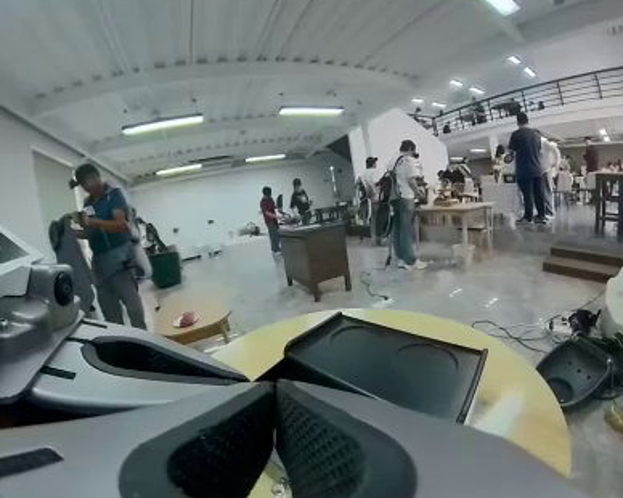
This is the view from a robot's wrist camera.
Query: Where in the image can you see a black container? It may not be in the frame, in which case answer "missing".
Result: (390, 365)
